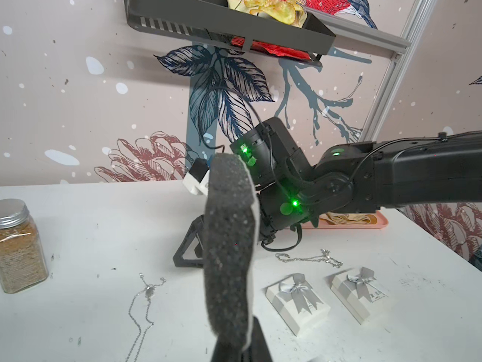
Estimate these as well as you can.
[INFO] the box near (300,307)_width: 7 cm
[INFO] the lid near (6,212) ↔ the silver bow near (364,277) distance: 54 cm
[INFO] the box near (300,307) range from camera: 39 cm
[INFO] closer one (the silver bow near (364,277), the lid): the lid
